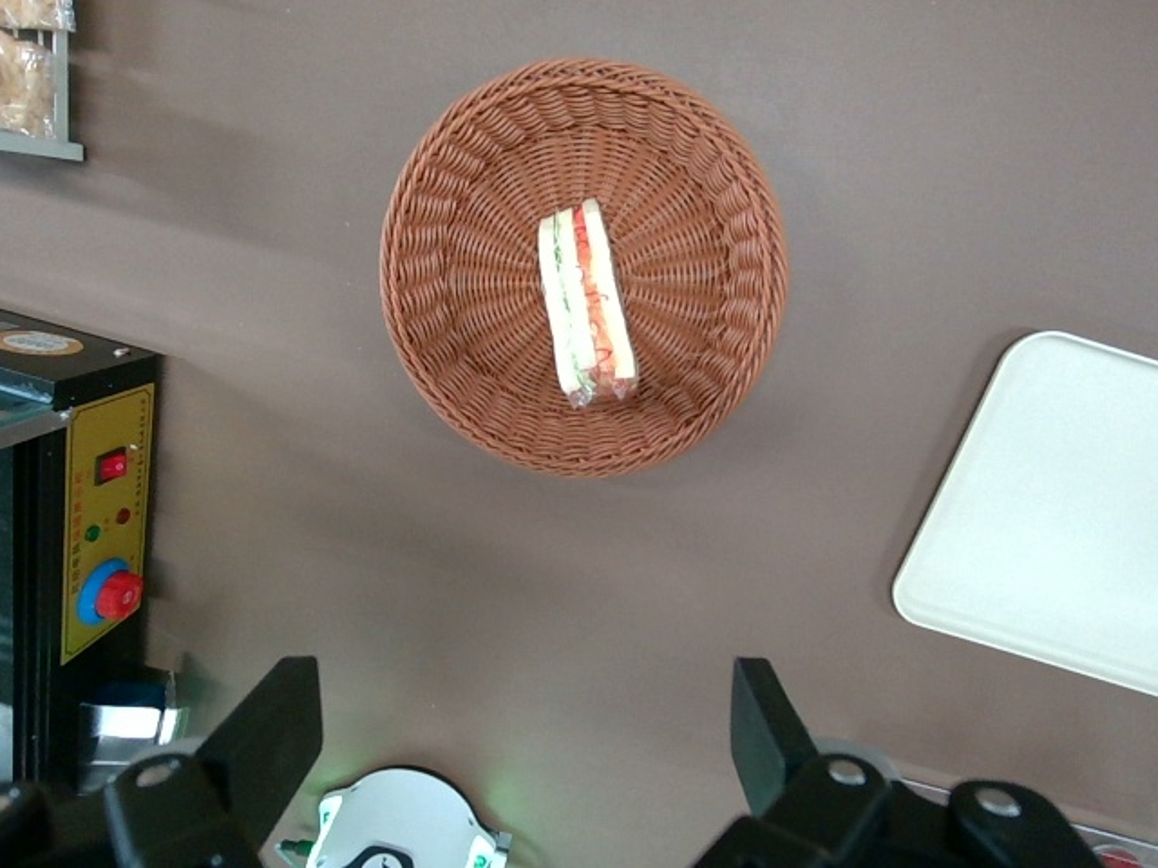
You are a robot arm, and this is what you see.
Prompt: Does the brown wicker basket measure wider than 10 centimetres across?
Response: Yes.

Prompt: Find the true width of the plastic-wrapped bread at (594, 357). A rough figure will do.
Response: Approx. 5 centimetres.

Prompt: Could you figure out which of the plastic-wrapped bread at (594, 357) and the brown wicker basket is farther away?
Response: The brown wicker basket.

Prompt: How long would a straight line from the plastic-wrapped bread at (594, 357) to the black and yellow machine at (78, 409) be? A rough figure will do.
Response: Approx. 39 centimetres.

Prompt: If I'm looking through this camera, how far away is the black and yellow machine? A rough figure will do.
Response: Approx. 52 centimetres.

